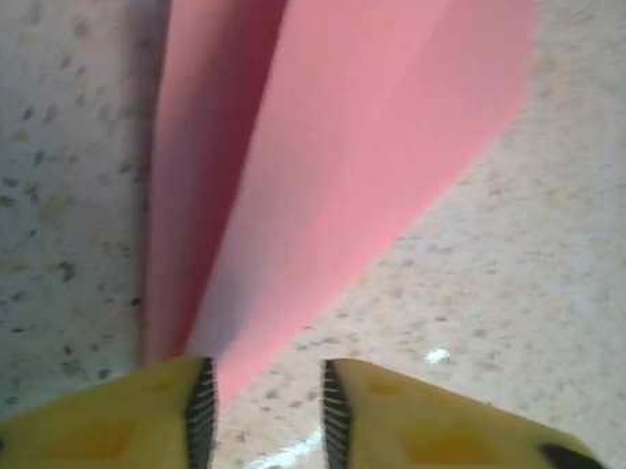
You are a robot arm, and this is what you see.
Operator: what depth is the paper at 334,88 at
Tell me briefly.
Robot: Around 11.8 centimeters.
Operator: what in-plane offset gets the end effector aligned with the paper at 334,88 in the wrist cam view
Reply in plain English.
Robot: 1.4 centimeters right and 3.8 centimeters up to line up with the paper at 334,88.
